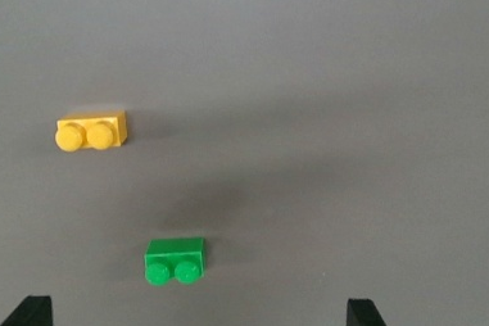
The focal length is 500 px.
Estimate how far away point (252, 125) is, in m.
0.545
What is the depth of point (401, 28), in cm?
52.3
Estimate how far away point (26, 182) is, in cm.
55.8
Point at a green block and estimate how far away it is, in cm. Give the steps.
Location: (168, 257)
Edge pixels: (145, 263), (204, 260)
Size in the image = √((204 - 145)² + (263 - 260)²) = 59 px
Actual size ≈ 6.3 cm
Depth = focal length · actual size / size in the image = 500 · 6.3 / 59 = 53.4 cm
